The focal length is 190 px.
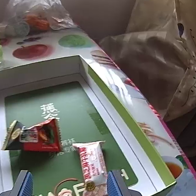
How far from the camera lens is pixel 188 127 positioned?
639 millimetres

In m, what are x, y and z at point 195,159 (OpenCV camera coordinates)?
(0.432, 0.243, 0.714)

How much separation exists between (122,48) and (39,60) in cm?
35.1

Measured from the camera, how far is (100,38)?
72.6 cm

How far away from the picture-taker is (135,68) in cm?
61.5

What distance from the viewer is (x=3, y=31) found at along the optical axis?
491 millimetres

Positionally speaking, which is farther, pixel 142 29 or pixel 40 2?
pixel 142 29

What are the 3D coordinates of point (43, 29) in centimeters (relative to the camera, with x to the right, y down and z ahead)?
(-15.1, -20.6, 51.9)

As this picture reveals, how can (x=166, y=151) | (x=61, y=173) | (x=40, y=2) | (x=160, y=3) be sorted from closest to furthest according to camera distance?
1. (x=61, y=173)
2. (x=166, y=151)
3. (x=40, y=2)
4. (x=160, y=3)

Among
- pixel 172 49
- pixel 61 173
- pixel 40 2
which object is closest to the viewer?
pixel 61 173

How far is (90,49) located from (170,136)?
0.867ft

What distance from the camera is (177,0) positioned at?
1.609ft

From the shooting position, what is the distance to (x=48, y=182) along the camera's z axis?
0.543 ft

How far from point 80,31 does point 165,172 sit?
1.510 feet

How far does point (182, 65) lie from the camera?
1.868ft

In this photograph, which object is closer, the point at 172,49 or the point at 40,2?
the point at 40,2

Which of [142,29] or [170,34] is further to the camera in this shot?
[142,29]

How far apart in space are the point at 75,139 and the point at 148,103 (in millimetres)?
127

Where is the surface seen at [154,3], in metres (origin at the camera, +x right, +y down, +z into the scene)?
(0.218, -0.356, 0.628)

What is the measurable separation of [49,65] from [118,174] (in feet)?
0.76

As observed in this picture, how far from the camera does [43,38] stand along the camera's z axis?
0.47 metres

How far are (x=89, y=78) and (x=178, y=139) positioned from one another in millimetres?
501

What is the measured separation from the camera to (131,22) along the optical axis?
2.231 ft
